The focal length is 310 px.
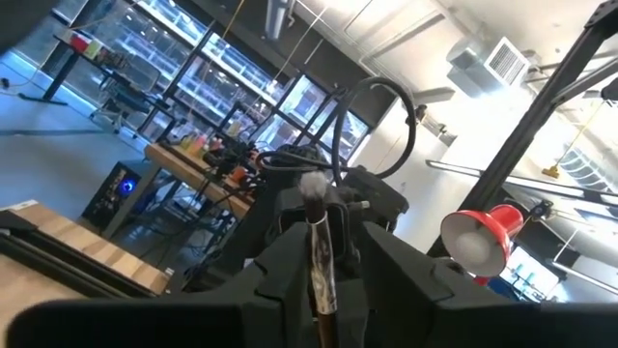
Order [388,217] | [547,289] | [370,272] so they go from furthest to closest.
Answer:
[547,289] → [388,217] → [370,272]

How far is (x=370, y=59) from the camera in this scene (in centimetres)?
432.8

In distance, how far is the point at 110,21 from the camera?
12.706 feet

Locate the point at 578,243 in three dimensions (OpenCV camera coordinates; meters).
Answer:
(3.816, 0.940, 4.405)

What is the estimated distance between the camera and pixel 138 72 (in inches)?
149.67

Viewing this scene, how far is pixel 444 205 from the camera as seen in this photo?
448.8cm

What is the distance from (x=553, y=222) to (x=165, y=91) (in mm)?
5823

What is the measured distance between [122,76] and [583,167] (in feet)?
16.026

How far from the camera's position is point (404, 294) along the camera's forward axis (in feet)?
0.233

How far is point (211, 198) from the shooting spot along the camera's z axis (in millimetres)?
1733

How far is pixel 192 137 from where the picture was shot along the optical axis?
2.162 meters

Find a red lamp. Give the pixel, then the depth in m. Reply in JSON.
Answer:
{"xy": [480, 235], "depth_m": 0.540}

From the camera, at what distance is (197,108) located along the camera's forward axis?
12.567 feet

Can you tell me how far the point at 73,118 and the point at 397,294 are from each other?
4571 millimetres

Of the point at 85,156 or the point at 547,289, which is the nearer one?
the point at 85,156

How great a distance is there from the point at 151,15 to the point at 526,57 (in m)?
4.203

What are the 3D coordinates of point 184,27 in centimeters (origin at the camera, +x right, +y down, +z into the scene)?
(-163.0, -193.2, 401.8)

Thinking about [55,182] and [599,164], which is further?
[599,164]
